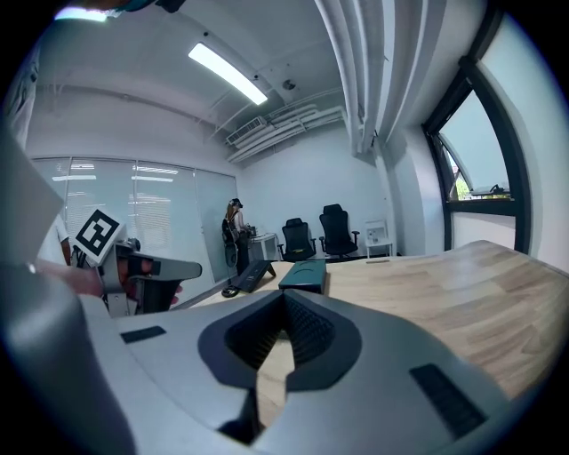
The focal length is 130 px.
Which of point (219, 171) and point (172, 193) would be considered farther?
point (219, 171)

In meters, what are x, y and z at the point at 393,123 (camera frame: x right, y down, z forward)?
(1.338, -1.243, 1.139)

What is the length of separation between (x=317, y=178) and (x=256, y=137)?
5.073 ft

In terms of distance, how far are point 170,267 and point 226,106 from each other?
3.35 m

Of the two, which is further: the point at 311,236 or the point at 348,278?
the point at 311,236

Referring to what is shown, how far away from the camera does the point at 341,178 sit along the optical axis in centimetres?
234.3

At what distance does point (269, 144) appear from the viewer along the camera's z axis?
2.65m

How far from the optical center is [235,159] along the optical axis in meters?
3.00

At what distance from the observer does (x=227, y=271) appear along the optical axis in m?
2.77

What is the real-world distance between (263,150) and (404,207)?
317.8 centimetres

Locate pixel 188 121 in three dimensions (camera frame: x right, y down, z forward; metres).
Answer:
(-2.102, -2.284, 2.136)

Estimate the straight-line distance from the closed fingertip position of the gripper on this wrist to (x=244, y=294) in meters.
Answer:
0.54

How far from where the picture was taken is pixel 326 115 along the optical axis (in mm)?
1990

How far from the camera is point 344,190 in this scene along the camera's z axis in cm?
234.2

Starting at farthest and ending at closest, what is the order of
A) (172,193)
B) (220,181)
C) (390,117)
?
(220,181), (172,193), (390,117)

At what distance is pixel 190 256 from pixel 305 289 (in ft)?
8.27

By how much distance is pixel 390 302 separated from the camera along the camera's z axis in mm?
294

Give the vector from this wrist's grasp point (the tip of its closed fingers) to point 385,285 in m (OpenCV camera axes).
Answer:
(0.359, 0.159, 0.274)

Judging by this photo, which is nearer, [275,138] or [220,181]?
[275,138]

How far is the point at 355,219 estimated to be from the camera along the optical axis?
2.30 m

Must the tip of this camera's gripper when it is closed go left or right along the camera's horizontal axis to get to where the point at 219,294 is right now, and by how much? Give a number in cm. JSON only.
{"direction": "left", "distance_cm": 30.4}

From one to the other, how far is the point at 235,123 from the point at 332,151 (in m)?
2.40

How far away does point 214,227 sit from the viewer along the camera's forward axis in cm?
266.5

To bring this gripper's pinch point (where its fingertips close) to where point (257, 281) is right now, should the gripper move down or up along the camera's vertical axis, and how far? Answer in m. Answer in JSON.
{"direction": "down", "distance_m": 0.209}

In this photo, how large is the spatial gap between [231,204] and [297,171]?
152.0 centimetres

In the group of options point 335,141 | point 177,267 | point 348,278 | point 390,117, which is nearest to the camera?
point 177,267

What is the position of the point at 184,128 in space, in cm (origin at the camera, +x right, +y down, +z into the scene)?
(-211.2, -204.3, 207.5)
